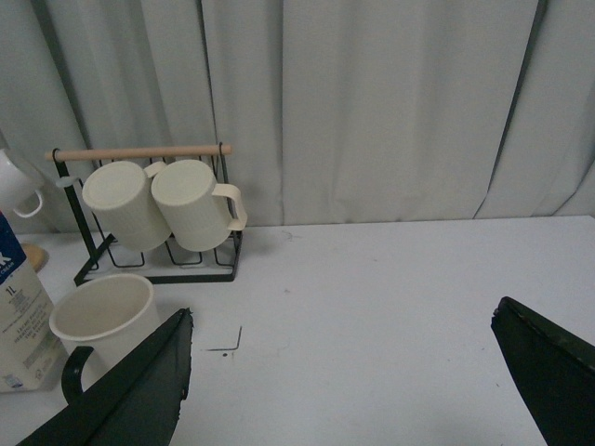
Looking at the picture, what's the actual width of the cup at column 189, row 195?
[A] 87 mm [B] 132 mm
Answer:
A
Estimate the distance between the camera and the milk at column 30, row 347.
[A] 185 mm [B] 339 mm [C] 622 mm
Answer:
B
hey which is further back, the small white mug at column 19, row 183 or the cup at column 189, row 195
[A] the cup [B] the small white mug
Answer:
B
